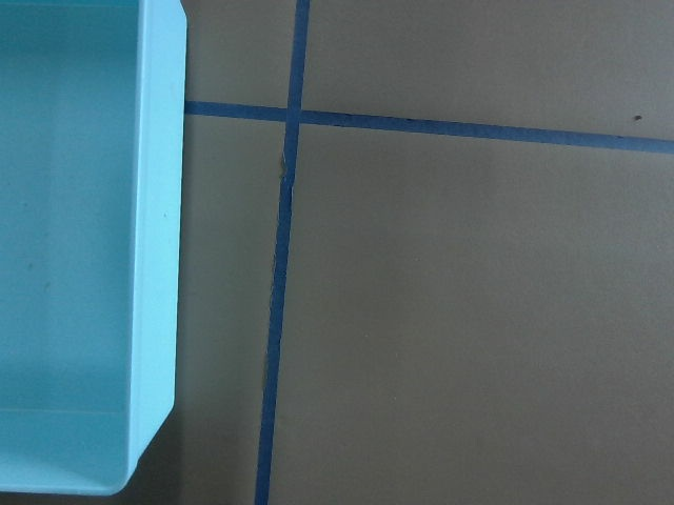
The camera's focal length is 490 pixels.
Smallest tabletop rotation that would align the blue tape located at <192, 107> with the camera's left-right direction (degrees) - 4°
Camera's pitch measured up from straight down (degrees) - 1°
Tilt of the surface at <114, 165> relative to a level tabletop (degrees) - 1°
